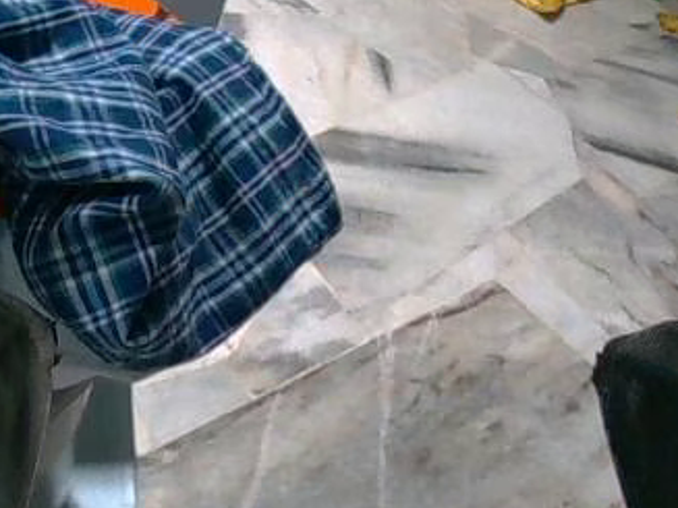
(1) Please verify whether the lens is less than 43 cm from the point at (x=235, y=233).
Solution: Yep.
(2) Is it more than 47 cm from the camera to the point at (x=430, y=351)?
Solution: Yep.
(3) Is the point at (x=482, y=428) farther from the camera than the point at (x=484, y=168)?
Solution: Nope.
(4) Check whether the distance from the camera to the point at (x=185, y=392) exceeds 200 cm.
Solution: Nope.
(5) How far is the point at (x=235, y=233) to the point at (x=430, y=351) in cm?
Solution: Approximately 79.6 cm.
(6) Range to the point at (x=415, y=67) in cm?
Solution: Approximately 144.8 cm.
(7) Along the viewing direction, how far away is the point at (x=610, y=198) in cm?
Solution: Approximately 136.3 cm.
